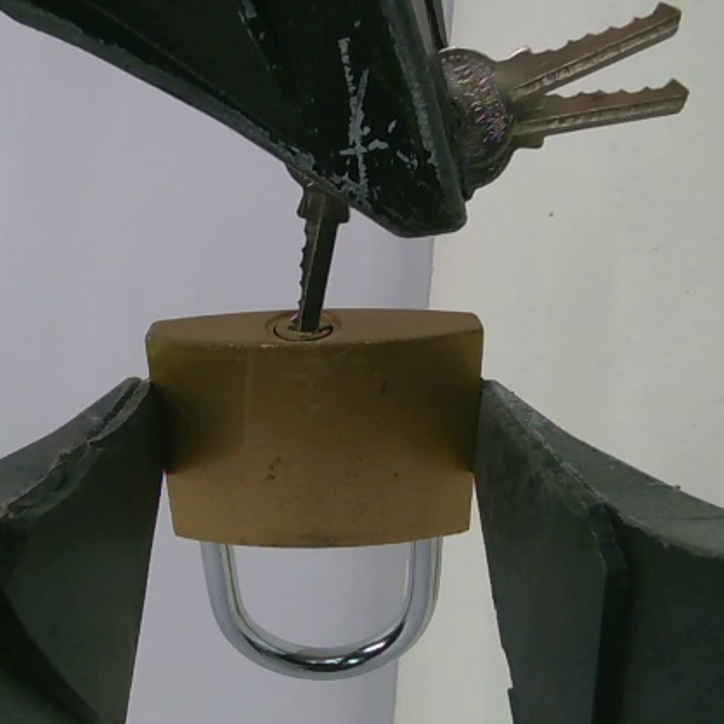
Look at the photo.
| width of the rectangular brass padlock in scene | 2.4 inches |
